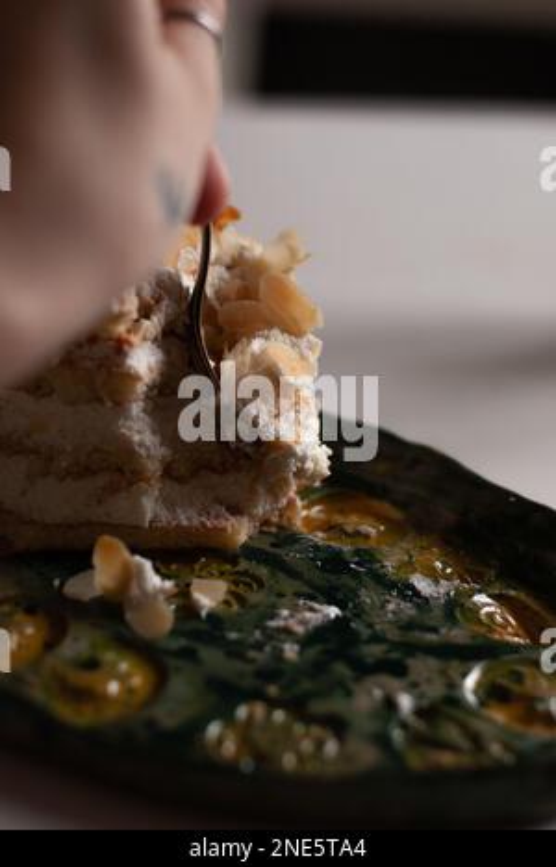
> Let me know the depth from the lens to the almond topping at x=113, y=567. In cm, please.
Its depth is about 57.1 cm.
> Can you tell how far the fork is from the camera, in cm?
The depth is 60.4 cm.
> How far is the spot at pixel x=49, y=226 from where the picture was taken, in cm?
Approximately 50.2 cm.
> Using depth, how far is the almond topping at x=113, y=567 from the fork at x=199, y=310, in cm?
Close to 7.6 cm.
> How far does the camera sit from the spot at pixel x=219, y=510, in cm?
Roughly 61.3 cm.
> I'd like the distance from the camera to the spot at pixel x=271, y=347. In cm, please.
About 60.9 cm.
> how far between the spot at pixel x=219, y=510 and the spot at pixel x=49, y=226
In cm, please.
I get 13.3 cm.
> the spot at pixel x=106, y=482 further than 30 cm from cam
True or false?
True.
